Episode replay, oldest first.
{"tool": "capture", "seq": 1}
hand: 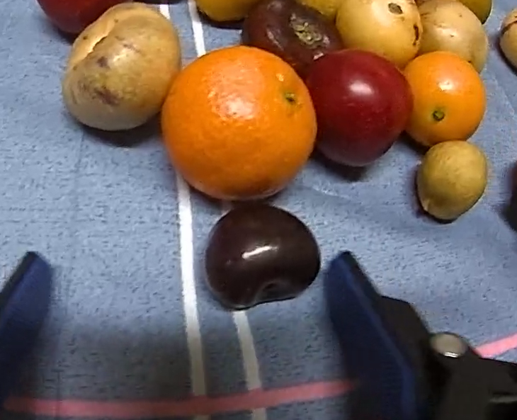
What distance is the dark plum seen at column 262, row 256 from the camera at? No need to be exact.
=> approx. 11 cm
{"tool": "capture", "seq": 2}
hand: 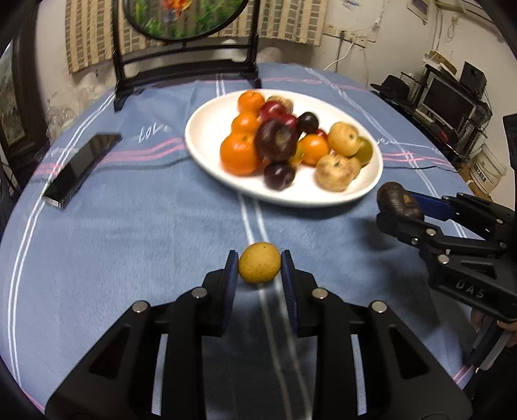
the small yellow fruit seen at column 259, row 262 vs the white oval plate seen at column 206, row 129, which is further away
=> the white oval plate
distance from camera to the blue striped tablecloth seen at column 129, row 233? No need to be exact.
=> approx. 16 cm
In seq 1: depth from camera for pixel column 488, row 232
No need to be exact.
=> approx. 15 cm
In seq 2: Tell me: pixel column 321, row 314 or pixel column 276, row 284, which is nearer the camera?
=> pixel column 321, row 314
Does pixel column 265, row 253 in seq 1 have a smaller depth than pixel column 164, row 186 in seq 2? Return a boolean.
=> true
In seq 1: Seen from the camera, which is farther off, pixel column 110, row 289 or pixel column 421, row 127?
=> pixel column 421, row 127
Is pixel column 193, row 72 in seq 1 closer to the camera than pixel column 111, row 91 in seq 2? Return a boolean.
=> true
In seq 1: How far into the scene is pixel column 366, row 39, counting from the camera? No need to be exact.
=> approx. 16 cm
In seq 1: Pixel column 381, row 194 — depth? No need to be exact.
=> approx. 15 cm
